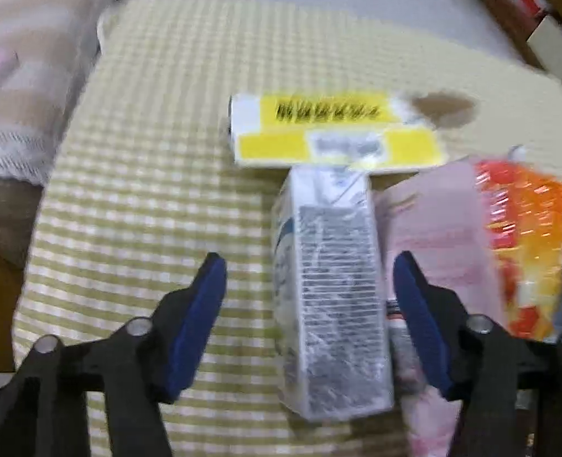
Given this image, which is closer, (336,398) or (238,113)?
(336,398)

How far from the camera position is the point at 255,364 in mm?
168

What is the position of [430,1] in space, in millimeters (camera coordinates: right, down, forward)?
(621, -931, 1088)

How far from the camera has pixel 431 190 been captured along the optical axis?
0.139m

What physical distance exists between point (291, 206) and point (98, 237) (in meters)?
0.112

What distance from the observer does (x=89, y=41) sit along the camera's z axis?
0.375m

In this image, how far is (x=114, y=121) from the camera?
19.9 cm

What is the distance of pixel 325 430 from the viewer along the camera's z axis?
16.3 cm

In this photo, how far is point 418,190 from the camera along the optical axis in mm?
143

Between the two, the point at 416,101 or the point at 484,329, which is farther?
the point at 416,101

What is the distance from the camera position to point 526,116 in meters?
0.273

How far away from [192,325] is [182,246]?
0.099 metres

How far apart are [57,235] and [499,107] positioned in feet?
1.242

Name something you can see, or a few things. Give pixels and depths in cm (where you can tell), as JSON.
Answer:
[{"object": "white carton", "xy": [332, 295], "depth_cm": 13.5}, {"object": "flat yellow box", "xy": [335, 134], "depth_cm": 16.8}, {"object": "bench", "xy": [158, 168], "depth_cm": 19.4}, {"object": "pink packet", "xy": [440, 245]}, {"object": "orange wrapper", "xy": [529, 223], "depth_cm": 13.3}]

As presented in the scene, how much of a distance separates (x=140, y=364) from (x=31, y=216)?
29.2cm

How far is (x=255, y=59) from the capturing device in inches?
9.31

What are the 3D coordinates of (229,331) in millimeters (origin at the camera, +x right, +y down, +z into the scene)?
(-27, 54, 172)

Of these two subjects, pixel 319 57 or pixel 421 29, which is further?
pixel 421 29
